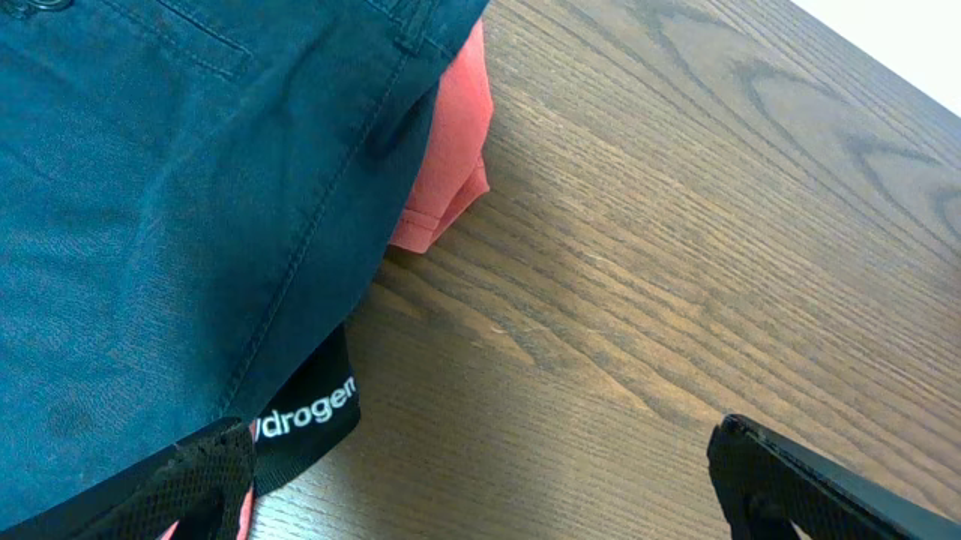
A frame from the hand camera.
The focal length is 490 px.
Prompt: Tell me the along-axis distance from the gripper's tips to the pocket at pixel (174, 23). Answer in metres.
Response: Around 0.135m to go.

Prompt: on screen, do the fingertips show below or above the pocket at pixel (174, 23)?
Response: The fingertips appear below the pocket at pixel (174, 23) in the photo.

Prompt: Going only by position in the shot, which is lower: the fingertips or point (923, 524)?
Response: In the shot, point (923, 524) appears lower than the fingertips.

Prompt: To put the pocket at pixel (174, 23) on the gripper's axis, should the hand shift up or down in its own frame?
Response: It's up.

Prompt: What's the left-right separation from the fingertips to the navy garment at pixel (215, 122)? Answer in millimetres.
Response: Approximately 98mm left.

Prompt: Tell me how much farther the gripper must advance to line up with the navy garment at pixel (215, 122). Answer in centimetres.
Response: Around 11.2cm forward.

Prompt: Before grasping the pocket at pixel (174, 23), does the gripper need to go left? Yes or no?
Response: Yes.

